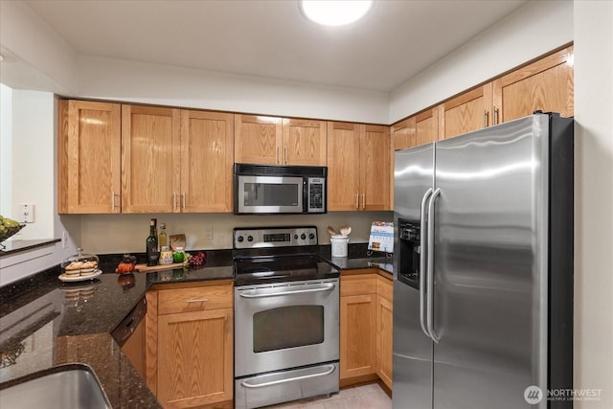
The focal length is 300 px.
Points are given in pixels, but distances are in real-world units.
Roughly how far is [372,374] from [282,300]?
3.16 feet

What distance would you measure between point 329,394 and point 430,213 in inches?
64.1

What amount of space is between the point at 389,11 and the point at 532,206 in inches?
46.9

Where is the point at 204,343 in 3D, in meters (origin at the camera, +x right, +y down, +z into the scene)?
(-0.66, 0.90, 1.93)

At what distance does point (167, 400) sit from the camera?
1.86 metres

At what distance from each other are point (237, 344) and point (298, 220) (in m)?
1.19

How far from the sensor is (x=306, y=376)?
2092mm

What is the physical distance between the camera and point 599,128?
0.96 m

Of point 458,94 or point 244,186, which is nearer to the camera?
point 458,94

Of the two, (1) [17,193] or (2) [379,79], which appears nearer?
(1) [17,193]

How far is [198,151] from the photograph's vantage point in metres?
2.26

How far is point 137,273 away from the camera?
2020mm

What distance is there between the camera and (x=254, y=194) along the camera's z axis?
2.33 m

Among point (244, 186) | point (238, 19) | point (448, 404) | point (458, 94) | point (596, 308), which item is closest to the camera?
point (596, 308)

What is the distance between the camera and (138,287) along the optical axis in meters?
1.72

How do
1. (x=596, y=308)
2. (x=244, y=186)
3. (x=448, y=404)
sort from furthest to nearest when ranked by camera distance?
(x=244, y=186) → (x=448, y=404) → (x=596, y=308)

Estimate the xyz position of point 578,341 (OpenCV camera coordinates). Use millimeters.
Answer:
(914, 461, 1000)

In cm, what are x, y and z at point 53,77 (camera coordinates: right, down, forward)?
(-147, -74, 172)

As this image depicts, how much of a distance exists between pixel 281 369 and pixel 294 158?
1577mm

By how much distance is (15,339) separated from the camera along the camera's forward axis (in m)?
1.09

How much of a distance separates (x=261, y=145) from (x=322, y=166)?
21.3 inches

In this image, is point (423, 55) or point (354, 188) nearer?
point (423, 55)

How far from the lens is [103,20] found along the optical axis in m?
1.63
